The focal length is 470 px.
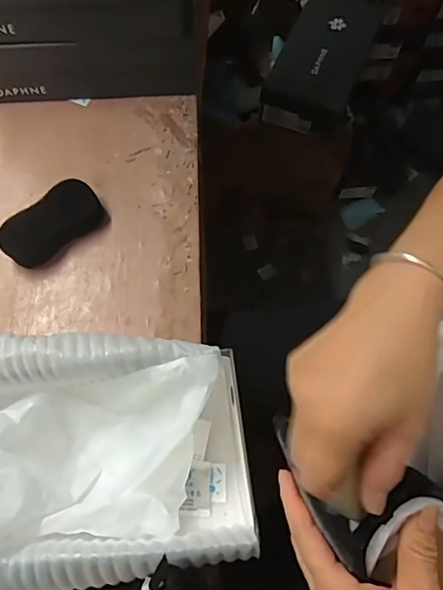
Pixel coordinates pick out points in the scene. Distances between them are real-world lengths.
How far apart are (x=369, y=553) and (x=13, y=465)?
0.894 ft

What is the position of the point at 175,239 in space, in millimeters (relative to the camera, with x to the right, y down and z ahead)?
(-59, -69, 570)

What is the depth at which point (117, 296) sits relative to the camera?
0.54 meters

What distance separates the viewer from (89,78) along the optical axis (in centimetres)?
60.7

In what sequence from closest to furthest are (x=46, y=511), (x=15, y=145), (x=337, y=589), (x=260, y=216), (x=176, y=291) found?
(x=337, y=589), (x=46, y=511), (x=176, y=291), (x=15, y=145), (x=260, y=216)

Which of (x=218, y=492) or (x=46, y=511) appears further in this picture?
(x=218, y=492)

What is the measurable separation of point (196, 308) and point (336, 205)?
3.133ft

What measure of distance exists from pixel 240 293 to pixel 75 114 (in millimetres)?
750

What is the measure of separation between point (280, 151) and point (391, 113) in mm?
711

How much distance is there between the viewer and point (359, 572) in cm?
29.5

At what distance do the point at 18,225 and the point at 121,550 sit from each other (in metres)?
0.37

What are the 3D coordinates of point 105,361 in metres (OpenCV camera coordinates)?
(-0.106, 0.060, 0.414)

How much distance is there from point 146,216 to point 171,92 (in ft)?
0.65

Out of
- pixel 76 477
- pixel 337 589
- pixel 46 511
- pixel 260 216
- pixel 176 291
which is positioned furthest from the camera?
pixel 260 216

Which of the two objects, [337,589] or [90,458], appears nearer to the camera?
[337,589]

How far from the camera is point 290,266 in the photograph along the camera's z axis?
132.7 cm

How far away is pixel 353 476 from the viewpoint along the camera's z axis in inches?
10.55

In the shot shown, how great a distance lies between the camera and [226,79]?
1.09 m

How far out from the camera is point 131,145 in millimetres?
620

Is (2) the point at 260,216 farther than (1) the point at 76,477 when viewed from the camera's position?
Yes

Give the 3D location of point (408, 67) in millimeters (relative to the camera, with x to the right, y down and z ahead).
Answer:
(532, -660, 1410)

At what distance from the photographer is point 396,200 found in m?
1.52

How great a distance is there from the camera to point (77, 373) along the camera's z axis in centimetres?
41.8
